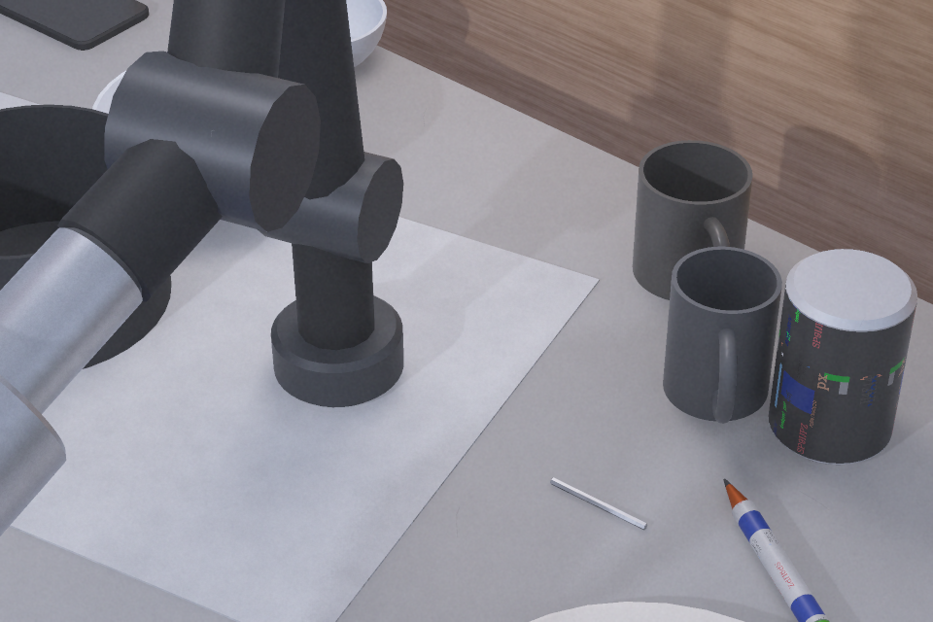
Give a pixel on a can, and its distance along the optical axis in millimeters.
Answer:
(841, 356), 1044 millimeters

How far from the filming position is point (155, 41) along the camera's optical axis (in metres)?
1.485

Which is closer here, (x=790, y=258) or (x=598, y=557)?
(x=598, y=557)

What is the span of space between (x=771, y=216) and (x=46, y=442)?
827 millimetres

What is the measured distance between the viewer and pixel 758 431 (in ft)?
3.688

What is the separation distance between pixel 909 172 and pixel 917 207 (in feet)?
0.090

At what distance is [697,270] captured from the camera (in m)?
1.133

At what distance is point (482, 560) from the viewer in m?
1.042

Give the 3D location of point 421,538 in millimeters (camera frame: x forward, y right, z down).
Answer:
(1055, -26, 129)

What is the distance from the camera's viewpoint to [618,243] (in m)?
1.272

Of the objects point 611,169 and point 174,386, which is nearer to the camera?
point 174,386

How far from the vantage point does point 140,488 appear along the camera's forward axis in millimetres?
1085

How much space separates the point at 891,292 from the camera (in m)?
1.052

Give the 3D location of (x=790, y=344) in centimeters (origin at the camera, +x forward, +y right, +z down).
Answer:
(106.6, 18.6, 1.9)

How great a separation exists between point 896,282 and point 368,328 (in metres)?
0.314

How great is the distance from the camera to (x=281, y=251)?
1264 millimetres

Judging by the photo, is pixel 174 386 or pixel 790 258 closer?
pixel 174 386

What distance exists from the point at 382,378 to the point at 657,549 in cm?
20.4
